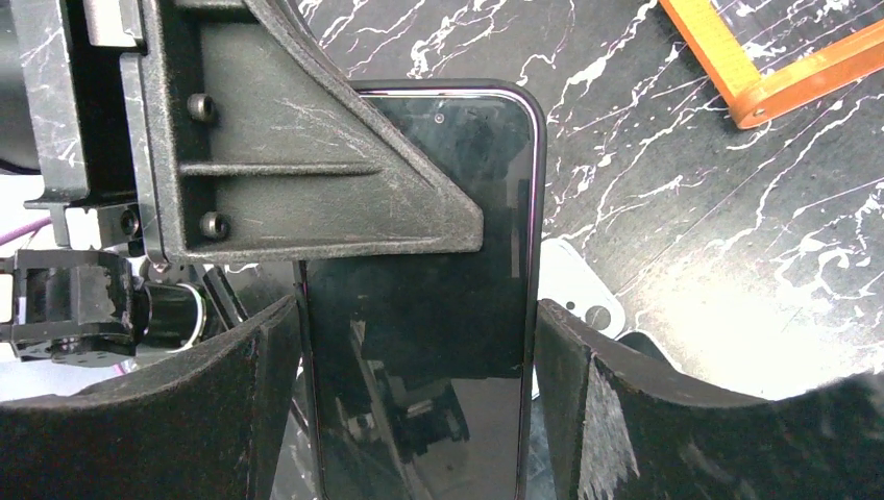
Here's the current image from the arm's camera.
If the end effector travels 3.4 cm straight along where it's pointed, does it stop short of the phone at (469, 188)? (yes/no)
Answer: No.
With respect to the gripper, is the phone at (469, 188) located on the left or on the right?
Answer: Right.
